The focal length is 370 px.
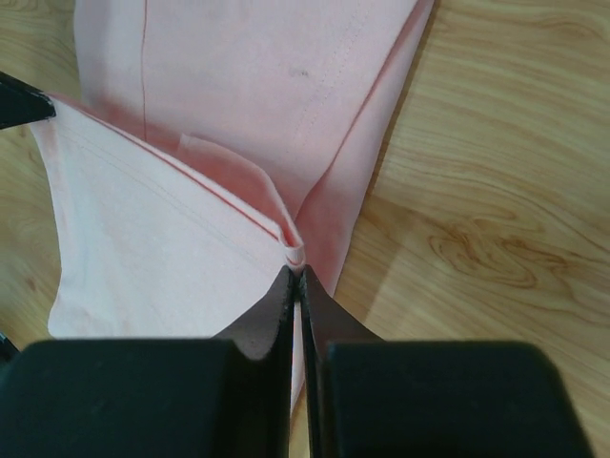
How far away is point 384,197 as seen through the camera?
17.8cm

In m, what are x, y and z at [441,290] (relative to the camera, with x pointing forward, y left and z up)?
(0.173, -0.066, -0.030)

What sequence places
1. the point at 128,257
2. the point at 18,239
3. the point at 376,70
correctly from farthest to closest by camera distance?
1. the point at 18,239
2. the point at 128,257
3. the point at 376,70

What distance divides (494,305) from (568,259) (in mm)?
35

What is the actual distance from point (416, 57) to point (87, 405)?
0.169 meters

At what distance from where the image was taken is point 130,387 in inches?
1.26

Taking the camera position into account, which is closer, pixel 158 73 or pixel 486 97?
pixel 486 97

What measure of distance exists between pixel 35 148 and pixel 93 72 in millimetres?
121

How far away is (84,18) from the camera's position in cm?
25.0

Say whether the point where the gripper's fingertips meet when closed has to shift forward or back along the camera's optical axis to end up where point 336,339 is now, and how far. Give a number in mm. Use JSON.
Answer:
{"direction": "back", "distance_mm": 69}

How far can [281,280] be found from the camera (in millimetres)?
129

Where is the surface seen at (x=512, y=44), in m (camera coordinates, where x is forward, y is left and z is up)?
(0.140, -0.081, 0.070)

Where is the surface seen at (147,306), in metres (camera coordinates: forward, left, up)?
(0.271, 0.113, -0.058)

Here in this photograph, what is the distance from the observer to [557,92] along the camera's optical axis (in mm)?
136

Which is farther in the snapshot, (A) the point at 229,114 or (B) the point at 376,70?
(A) the point at 229,114

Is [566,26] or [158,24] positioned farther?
[158,24]

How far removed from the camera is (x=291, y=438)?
24.2 cm

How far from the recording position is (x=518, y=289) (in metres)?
0.156

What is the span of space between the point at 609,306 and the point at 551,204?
0.045 meters

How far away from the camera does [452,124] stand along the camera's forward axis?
0.512ft

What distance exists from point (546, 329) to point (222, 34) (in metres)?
0.212

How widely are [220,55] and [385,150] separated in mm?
106

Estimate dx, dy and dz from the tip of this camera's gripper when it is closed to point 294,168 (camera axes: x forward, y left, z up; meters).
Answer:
(0.045, 0.002, 0.051)

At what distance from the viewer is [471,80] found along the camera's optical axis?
0.489 ft

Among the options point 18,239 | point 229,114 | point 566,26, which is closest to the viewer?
point 566,26

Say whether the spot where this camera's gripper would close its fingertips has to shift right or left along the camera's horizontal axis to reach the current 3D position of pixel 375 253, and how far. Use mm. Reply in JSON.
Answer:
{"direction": "right", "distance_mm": 38}

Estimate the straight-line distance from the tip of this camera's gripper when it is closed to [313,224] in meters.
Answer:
0.052
